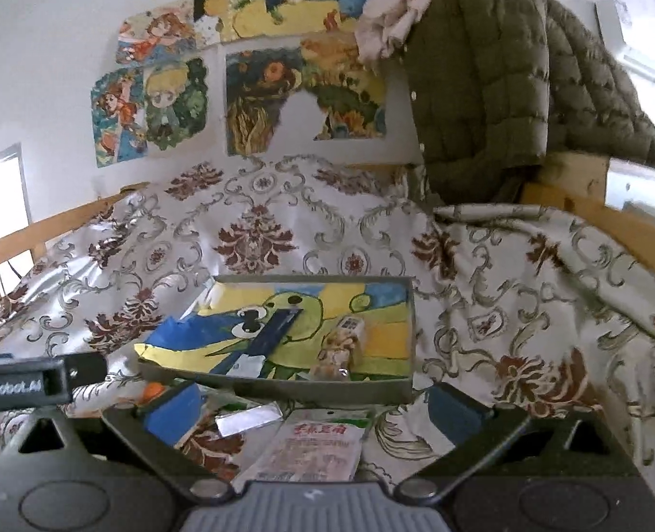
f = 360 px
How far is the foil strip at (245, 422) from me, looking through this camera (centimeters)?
~33.7 cm.

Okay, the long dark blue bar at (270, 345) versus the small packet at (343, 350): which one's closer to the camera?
The small packet.

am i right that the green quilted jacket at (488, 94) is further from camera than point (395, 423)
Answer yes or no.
Yes.

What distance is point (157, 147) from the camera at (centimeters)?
~113.5 cm.

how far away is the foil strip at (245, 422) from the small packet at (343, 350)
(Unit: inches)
~5.5 in.

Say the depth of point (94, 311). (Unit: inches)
~21.3 in.

